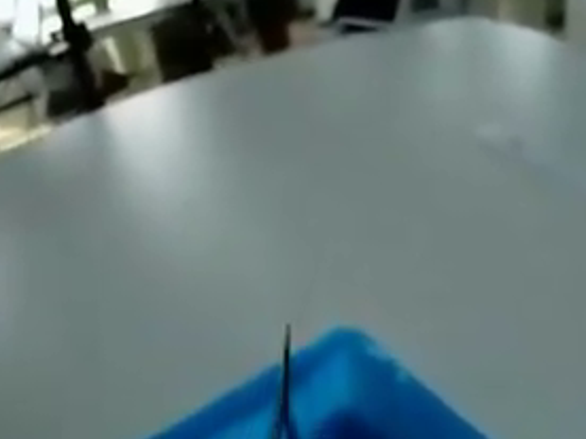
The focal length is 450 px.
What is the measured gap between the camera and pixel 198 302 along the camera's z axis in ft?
0.922

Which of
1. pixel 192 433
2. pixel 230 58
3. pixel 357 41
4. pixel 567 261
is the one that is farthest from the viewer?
pixel 230 58

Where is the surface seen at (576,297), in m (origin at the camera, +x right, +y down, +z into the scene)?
(0.183, 0.049, 0.247)

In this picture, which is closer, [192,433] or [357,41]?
[192,433]

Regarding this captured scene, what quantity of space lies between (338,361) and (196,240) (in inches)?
7.28

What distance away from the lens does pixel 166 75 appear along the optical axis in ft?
8.519

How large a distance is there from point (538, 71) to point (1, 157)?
82.7 centimetres

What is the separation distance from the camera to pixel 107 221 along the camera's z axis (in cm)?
37.1

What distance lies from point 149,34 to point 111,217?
2.515 meters

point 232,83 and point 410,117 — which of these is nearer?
point 410,117

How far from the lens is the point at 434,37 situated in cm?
80.1

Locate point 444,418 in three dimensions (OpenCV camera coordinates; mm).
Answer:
(56, 72, 146)

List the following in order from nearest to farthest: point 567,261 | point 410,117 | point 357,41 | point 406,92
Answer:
1. point 567,261
2. point 410,117
3. point 406,92
4. point 357,41

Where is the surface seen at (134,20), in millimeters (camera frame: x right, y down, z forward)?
(-707, -910, 1813)

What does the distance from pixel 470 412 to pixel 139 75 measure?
9.333 feet

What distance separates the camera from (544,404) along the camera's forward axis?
19.3cm

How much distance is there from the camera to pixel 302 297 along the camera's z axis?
0.907 ft

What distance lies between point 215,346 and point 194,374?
2.2 centimetres

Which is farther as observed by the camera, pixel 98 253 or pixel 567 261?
pixel 98 253

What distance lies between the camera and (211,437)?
0.155 m

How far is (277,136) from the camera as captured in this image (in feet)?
1.549

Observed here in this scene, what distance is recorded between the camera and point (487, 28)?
2.844 feet

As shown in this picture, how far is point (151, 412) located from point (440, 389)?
15.1 cm
